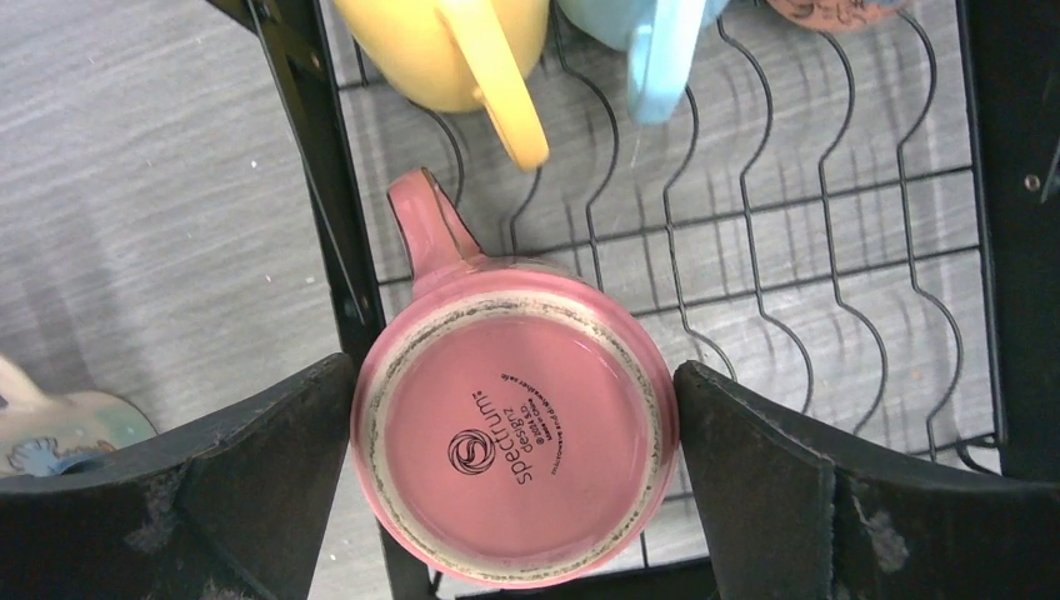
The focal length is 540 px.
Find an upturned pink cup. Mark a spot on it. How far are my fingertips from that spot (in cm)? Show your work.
Where the fingertips would meet: pixel (512, 372), depth ≈ 14.9 cm
Upturned pink cup: pixel (515, 438), depth ≈ 13.0 cm
Ahead = object depth − fingertip depth = 13.0 − 14.9 = -1.9 cm
Right of the fingertips ≈ 0.1 cm
Down from the fingertips ≈ 1.4 cm
Total distance = √(ahead² + right² + down²) = √((-1.9)² + 0.1² + 1.4²) = 2.4 cm
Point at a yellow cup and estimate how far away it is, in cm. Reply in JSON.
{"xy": [426, 38], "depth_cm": 16.5}
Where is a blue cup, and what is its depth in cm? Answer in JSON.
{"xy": [654, 56], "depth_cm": 17.8}
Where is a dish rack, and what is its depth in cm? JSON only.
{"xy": [1001, 250], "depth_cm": 23.5}
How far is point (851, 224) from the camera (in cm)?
26.6
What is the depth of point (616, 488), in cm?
13.0
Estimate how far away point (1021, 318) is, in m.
0.23
